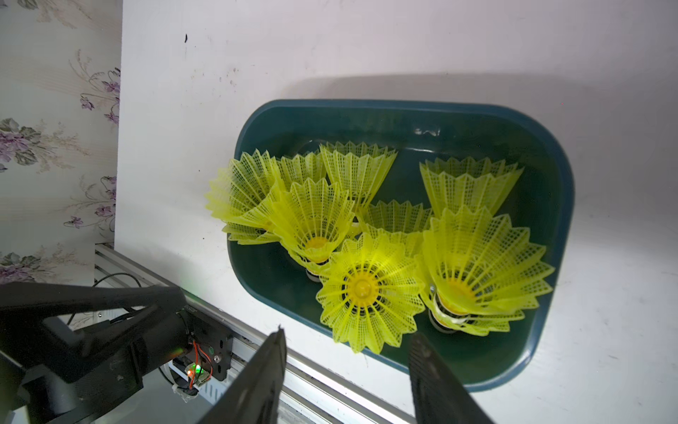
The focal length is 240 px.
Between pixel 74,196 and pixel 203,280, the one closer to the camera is pixel 203,280.
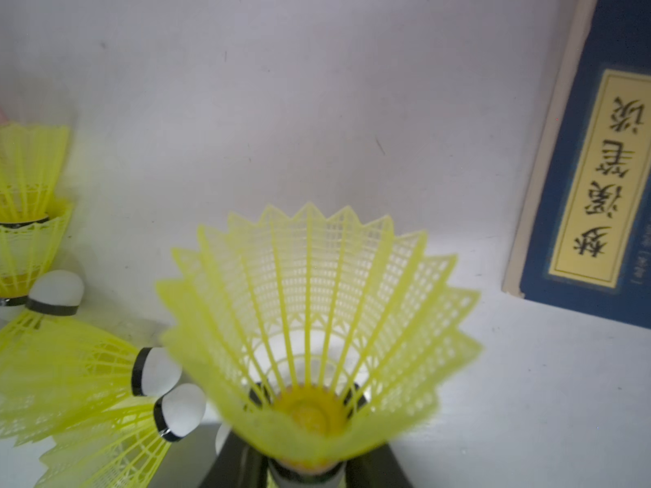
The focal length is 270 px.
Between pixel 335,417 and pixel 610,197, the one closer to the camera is pixel 335,417.
